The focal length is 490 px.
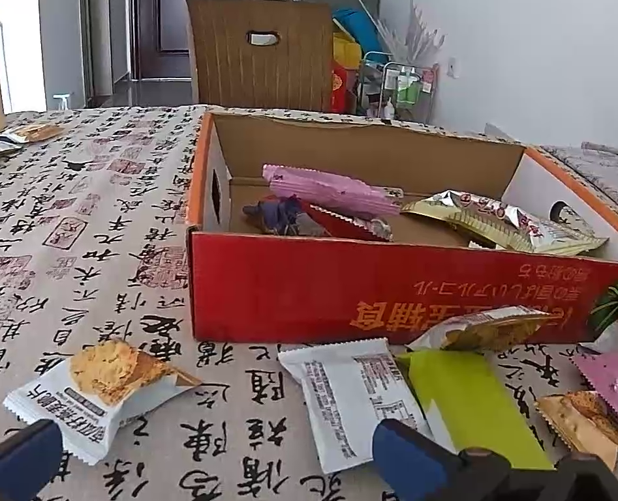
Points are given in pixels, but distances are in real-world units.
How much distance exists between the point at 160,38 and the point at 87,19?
1.257 m

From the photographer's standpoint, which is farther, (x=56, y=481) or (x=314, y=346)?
(x=314, y=346)

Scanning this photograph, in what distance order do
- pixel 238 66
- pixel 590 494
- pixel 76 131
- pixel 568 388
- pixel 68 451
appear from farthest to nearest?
pixel 238 66 > pixel 76 131 > pixel 568 388 > pixel 68 451 > pixel 590 494

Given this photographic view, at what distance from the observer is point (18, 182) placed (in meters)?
0.424

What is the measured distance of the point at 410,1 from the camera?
2.337 meters

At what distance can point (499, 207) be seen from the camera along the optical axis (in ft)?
1.221

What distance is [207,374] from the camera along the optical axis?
0.240 meters

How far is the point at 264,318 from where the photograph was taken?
10.04 inches

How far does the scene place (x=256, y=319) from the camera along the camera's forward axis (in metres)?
0.255

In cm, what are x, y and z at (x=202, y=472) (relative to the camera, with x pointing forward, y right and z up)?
(18.9, -4.3, -9.4)

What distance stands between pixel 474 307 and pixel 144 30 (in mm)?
4773

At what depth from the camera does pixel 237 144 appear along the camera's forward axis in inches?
16.99

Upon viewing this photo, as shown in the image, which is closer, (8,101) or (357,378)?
(357,378)

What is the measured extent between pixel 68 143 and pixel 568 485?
591 millimetres

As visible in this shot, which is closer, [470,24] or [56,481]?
[56,481]

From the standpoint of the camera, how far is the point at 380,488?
195 mm

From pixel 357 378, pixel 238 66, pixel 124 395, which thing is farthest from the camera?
pixel 238 66

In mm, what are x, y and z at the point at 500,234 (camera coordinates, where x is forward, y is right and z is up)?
(373, 156, 15)

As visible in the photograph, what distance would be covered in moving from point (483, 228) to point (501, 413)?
0.222 m

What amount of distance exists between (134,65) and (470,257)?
473.5 cm

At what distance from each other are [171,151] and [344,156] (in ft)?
0.656

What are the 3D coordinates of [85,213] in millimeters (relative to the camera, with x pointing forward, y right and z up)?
(374, -183, 34)

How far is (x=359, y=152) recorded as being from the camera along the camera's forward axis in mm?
452
